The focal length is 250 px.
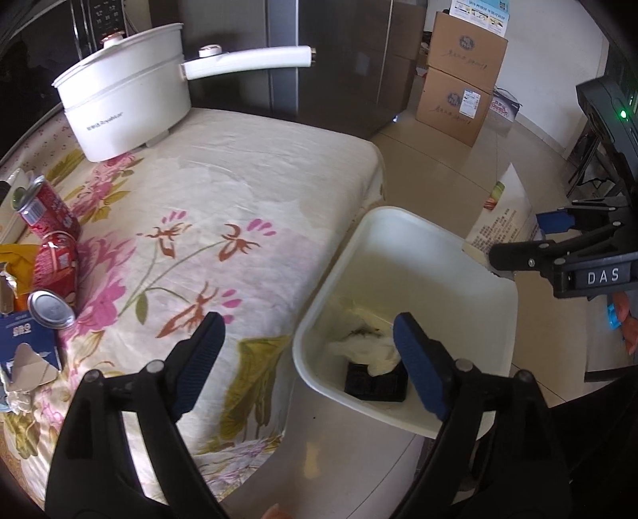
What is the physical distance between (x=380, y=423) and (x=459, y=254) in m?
0.328

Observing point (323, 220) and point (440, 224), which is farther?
point (440, 224)

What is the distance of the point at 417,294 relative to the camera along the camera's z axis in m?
0.358

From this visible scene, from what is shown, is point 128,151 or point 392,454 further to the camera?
point 392,454

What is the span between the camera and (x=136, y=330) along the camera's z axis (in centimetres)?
13.9

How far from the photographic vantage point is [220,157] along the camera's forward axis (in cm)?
25.5

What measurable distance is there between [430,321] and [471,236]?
0.289 metres

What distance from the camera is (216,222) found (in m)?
0.197

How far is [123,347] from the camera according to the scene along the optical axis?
5.11 inches

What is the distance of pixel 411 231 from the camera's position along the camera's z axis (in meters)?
0.281

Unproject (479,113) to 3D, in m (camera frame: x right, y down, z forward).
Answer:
(0.763, -0.610, 0.761)

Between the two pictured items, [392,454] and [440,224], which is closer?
[392,454]

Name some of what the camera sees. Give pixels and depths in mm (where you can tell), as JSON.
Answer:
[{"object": "crumpled white tissue", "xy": [371, 347], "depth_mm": 382}, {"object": "yellow wrapper", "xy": [20, 264]}, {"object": "white pot", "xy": [124, 108], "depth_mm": 212}, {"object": "torn blue carton", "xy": [28, 347]}, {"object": "black tray", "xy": [377, 383], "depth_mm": 361}]

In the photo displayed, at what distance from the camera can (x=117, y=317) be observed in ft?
0.468

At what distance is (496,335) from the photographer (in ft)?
0.704

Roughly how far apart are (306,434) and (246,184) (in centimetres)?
40.5

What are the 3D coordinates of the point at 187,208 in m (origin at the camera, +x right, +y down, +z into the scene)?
(-0.113, -0.040, 0.207)

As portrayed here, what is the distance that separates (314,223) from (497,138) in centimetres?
158.3
